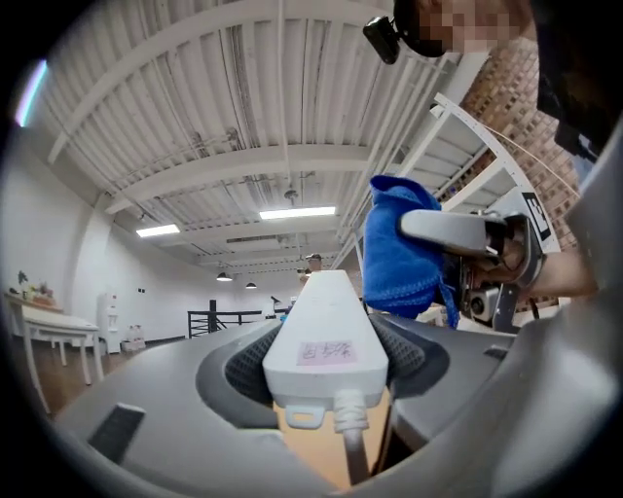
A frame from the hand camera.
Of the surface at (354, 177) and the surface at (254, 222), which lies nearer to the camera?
the surface at (354, 177)

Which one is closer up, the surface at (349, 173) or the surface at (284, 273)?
the surface at (349, 173)

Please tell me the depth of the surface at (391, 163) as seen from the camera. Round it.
approx. 1.8m

